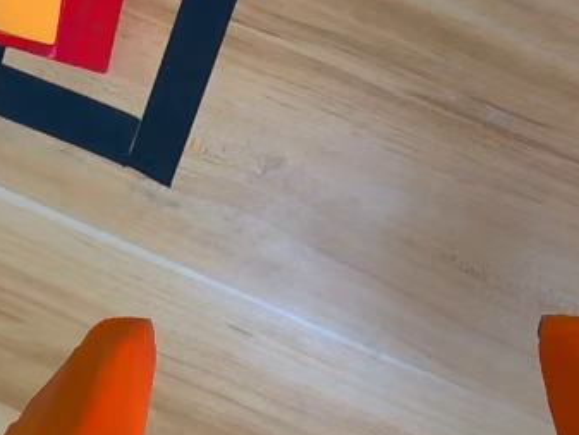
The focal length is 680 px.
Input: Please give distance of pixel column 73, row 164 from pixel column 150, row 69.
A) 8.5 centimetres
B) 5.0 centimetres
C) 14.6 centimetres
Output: B)
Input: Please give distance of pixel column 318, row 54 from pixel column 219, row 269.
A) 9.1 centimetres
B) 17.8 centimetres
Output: A)
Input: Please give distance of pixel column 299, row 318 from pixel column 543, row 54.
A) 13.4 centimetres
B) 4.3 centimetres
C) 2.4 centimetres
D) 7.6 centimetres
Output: A)
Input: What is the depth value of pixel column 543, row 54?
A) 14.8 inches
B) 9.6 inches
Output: B)
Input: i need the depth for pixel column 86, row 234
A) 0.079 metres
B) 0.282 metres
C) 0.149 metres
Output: B)
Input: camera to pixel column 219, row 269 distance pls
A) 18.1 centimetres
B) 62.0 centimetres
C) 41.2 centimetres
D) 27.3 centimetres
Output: D)
